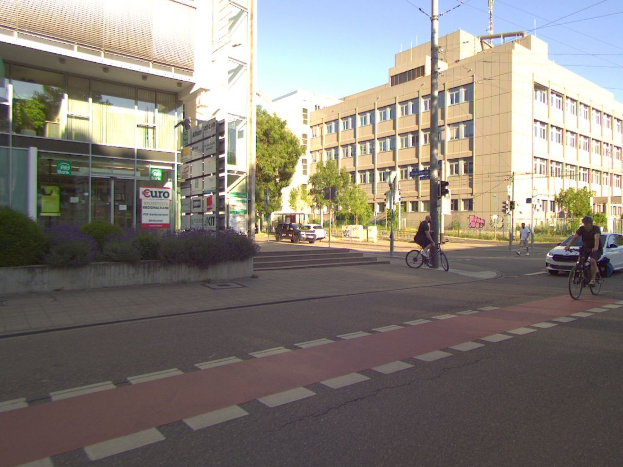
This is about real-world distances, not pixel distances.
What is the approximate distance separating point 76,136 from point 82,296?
12111mm

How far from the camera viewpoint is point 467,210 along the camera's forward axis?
5738cm

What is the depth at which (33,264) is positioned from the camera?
375 inches

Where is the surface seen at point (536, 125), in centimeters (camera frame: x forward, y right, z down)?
(5633, 2885, -1336)

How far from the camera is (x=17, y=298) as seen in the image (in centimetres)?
874

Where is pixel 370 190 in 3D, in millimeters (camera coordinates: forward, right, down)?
(71442, 9447, -6700)

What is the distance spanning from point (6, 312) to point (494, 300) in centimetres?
912

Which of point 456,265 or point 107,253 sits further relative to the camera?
point 456,265

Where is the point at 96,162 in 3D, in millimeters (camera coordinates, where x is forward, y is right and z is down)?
(19507, -9330, -2959)

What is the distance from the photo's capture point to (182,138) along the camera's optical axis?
44.5 feet

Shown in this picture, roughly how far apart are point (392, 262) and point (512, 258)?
23.7 feet

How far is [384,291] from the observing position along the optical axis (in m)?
10.8

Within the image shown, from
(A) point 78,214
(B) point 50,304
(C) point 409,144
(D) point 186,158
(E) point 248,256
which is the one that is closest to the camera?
(B) point 50,304

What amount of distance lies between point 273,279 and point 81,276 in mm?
4543

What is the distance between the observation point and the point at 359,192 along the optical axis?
2482 inches

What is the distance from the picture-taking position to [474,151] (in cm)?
5637

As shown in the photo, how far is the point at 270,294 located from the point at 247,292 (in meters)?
0.55

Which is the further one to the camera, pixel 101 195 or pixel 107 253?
pixel 101 195

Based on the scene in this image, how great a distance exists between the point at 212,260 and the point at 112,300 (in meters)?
2.94

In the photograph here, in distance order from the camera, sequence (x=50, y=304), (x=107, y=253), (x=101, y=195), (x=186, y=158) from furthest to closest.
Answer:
(x=101, y=195), (x=186, y=158), (x=107, y=253), (x=50, y=304)

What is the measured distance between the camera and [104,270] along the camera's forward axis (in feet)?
33.0

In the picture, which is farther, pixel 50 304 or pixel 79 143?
pixel 79 143

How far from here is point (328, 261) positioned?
52.1 ft
